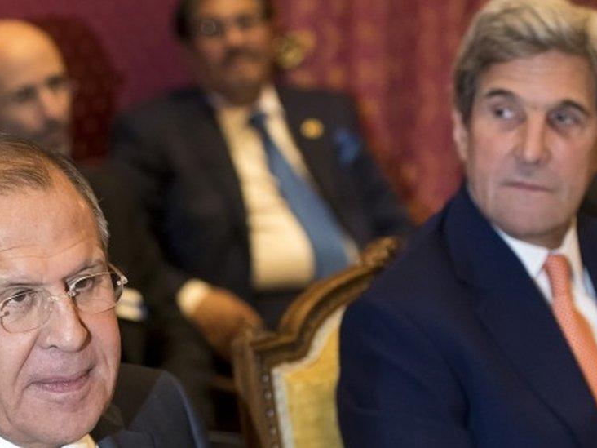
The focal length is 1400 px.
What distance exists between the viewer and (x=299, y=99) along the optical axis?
4754mm

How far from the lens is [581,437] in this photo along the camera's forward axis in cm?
253

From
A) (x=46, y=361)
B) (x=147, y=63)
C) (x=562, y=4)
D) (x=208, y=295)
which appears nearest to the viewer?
(x=46, y=361)

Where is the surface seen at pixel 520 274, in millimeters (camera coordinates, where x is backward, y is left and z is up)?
(-2717, -430, -98)

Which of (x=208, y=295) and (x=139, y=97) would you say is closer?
(x=208, y=295)

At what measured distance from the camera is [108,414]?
7.33 feet

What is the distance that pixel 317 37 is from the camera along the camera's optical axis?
5.11 m

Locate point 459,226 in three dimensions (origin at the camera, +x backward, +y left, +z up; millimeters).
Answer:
(-2749, -315, -5)

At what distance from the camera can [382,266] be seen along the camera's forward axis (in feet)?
9.39

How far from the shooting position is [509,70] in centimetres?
277

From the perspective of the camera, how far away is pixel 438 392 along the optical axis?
2.47 m

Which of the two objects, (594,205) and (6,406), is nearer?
(6,406)

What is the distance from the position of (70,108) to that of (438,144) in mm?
1654

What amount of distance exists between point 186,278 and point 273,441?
64.6 inches

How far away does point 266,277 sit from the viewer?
439 centimetres

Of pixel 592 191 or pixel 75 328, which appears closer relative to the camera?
pixel 75 328

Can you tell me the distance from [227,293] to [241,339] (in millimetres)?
1602

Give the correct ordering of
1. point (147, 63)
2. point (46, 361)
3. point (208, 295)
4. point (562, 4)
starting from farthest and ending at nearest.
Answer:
point (147, 63), point (208, 295), point (562, 4), point (46, 361)

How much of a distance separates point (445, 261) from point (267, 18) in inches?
89.1

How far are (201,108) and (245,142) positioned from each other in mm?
182

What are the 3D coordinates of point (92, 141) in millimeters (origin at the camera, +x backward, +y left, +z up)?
(-4768, 702, 281)

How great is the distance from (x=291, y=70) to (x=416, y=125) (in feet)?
1.94

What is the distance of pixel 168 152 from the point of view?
14.6 feet
